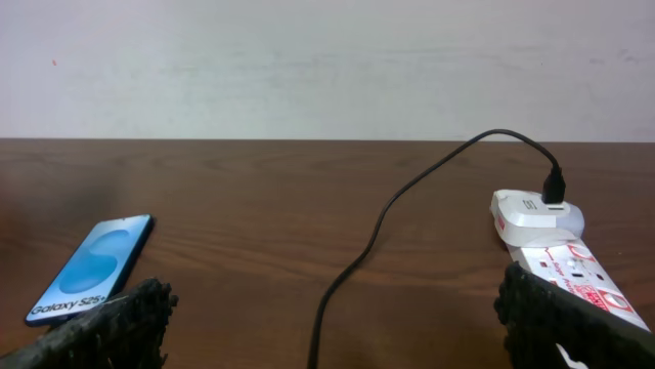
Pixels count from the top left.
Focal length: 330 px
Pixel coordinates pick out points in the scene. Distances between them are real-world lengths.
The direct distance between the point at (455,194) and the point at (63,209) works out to 0.560m.
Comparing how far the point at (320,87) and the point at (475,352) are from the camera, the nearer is the point at (475,352).
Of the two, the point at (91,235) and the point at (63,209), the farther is the point at (63,209).
